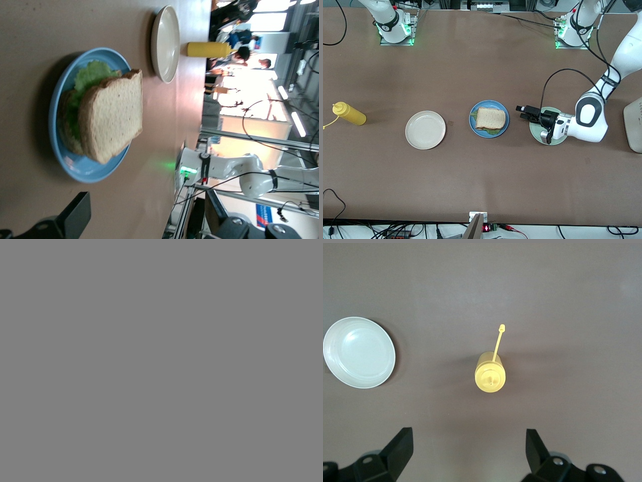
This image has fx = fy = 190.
The vector from the spot at pixel <444, 418> to the mustard bottle located at <490, 375> has a length of 28.6 cm.
In this image, the depth of the spot at pixel <624, 258> is roughly 48.7 cm.
Between the mustard bottle located at <490, 375> and the spot at pixel <444, 418>, the nearer to the camera turns out to be the mustard bottle located at <490, 375>.
Relative to the camera, the spot at pixel <493, 386> sits at a depth of 38.2 cm.
In this image, the depth of the spot at pixel <361, 291> is roughly 51.2 cm.
The distance from the camera to the spot at pixel <573, 471> is 10.2 cm.
